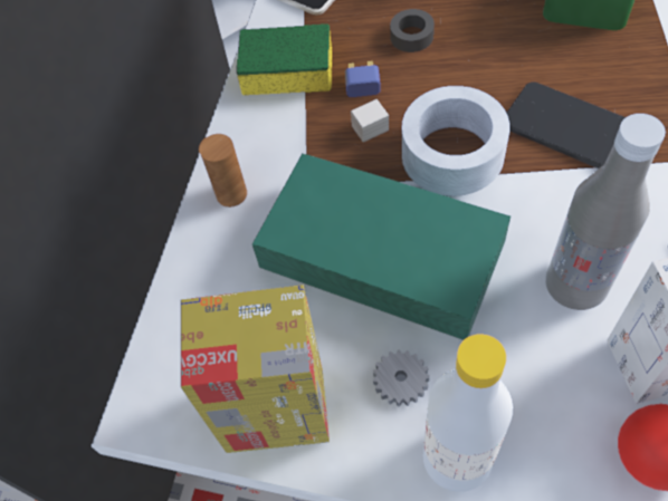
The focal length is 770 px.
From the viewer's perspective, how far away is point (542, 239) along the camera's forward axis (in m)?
0.788

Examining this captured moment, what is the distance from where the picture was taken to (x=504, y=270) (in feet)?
2.537

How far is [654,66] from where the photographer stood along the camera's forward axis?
0.889m

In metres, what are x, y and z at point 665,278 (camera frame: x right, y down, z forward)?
(0.248, 0.021, 0.592)

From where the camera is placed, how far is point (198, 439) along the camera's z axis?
70.7 centimetres

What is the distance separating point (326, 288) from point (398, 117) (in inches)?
9.16

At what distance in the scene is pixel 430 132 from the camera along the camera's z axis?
2.833ft

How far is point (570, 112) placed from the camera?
2.804ft

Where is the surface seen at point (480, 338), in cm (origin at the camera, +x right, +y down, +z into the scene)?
(9.2, 5.6, 49.0)

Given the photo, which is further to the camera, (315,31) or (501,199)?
(315,31)

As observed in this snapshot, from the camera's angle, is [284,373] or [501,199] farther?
[501,199]

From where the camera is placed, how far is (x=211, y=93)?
4.975ft

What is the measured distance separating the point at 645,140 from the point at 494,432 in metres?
0.232

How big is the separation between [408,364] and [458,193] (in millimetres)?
201

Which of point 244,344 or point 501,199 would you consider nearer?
point 244,344

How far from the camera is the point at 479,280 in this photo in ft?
2.342

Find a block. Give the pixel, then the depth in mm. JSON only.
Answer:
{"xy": [370, 121], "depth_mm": 845}

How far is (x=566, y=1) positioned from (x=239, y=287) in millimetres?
499

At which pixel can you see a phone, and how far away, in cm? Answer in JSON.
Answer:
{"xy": [564, 123], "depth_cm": 84.8}
